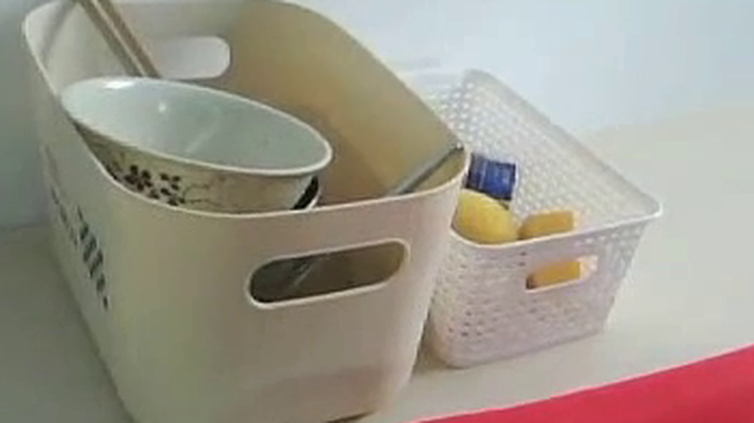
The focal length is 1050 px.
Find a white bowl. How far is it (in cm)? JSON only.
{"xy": [211, 170], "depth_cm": 45.6}
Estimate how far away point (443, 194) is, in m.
0.487
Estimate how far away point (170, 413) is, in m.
0.499
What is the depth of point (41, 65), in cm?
51.4
